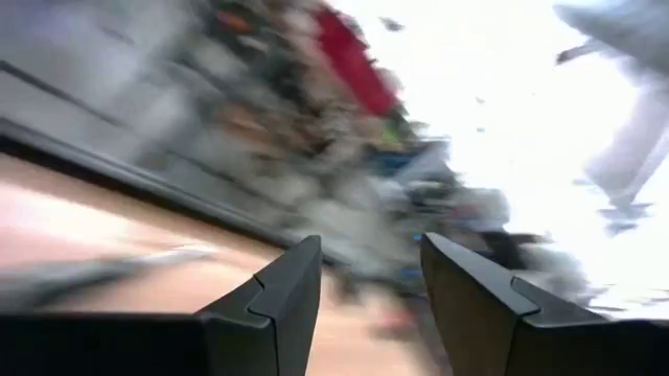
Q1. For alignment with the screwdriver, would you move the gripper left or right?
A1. Left.

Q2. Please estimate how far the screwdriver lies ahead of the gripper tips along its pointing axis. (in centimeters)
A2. 8.2 cm.

